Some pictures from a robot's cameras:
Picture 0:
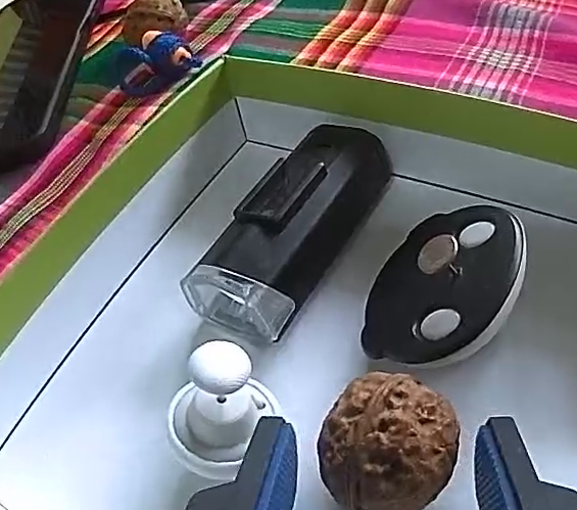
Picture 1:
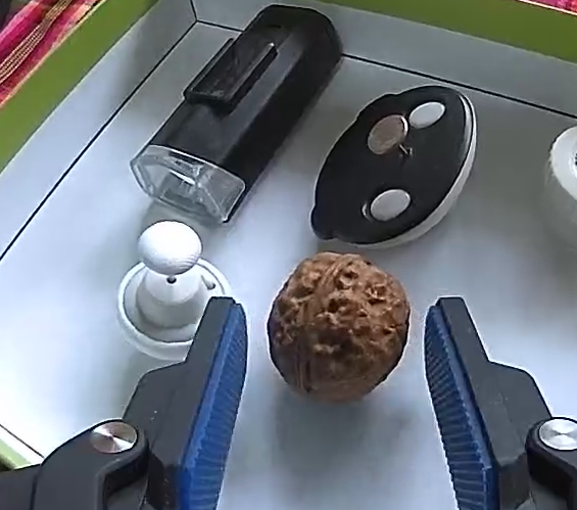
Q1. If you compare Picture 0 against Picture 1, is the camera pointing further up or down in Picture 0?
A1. up

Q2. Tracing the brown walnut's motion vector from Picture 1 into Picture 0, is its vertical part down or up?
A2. down

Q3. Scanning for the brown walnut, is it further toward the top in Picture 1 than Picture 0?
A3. yes

